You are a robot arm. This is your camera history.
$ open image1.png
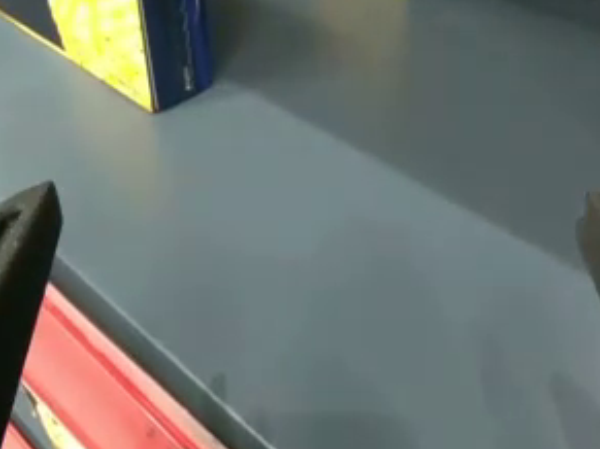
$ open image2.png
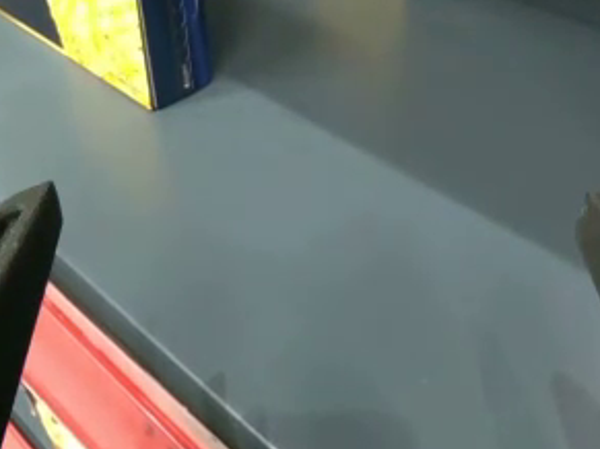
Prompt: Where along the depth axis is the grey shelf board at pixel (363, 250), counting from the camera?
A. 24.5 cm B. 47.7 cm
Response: A. 24.5 cm

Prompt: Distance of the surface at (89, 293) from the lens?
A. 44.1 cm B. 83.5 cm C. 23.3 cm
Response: C. 23.3 cm

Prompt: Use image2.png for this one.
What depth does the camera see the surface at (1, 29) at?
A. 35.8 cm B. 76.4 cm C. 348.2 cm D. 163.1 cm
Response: A. 35.8 cm

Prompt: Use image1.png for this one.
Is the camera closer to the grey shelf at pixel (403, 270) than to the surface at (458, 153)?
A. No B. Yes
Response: B. Yes

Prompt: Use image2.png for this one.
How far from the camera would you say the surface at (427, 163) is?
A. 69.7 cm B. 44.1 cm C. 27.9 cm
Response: C. 27.9 cm

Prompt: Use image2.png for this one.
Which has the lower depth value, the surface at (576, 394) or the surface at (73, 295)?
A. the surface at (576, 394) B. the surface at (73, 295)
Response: A. the surface at (576, 394)

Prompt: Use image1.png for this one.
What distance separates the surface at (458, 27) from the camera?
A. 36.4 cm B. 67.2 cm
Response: A. 36.4 cm

